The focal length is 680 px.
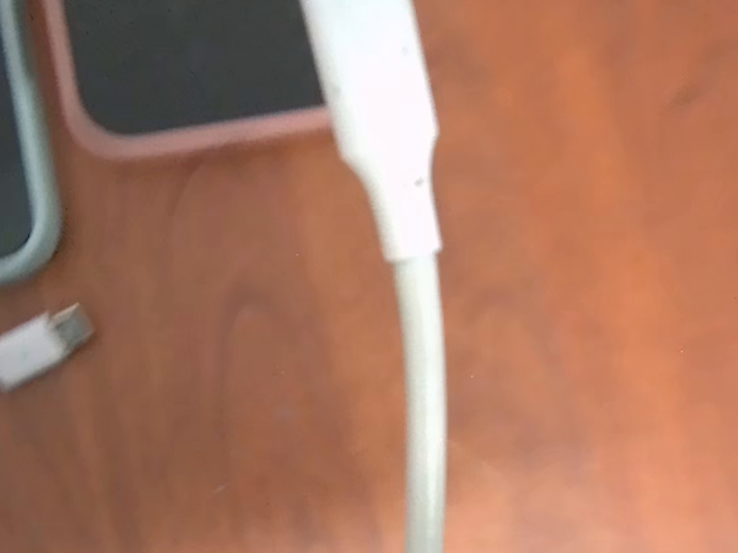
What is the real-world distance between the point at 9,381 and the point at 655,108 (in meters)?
0.18

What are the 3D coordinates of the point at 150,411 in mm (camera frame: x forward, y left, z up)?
(170, 53, -32)

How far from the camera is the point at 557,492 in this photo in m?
0.17

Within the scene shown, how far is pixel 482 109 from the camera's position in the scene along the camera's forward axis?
181 mm

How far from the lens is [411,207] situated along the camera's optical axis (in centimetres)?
7.4

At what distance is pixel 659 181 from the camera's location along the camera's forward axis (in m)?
0.18

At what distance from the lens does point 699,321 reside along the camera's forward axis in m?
0.17

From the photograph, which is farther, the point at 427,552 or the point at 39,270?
the point at 39,270

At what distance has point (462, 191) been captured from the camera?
0.18m

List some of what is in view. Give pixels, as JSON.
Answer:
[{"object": "white charging cable", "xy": [422, 465]}]

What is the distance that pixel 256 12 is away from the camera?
17.9 centimetres

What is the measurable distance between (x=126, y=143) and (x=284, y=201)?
40 mm

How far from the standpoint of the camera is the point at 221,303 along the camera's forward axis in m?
0.17

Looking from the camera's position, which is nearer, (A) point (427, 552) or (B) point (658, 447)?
(A) point (427, 552)

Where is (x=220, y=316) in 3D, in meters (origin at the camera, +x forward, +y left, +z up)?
(0.173, 0.036, -0.010)

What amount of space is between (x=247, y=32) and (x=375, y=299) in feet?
0.23
